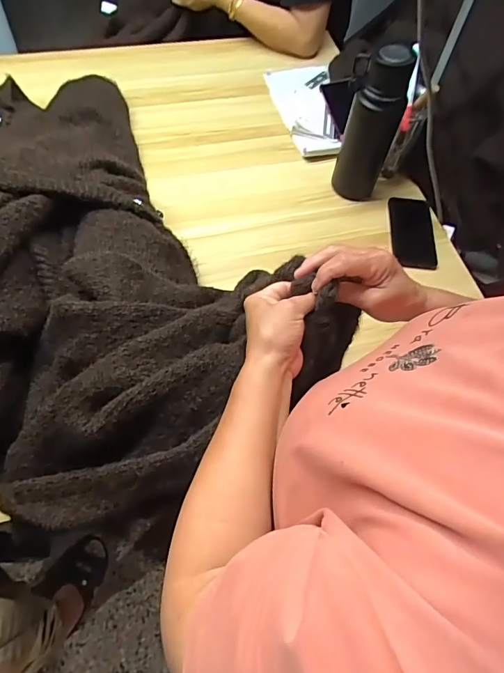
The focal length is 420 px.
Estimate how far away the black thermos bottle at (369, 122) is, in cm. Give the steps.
Opposite edges: (399, 43), (347, 200)
Real size parallel to the image plane ≈ 28.4 cm
Size in pixels = √((399 − 347)² + (200 − 43)²) = 165 px
Depth = focal length × real size / size in pixels = 420 × 28.4 / 165 = 72.3 cm
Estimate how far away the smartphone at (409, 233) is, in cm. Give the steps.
Opposite edges: (408, 198), (416, 268)
Real size parallel to the image plane ≈ 13.1 cm
Size in pixels = √((416 − 408)² + (268 − 198)²) = 70 px
Depth = focal length × real size / size in pixels = 420 × 13.1 / 70 = 78.6 cm
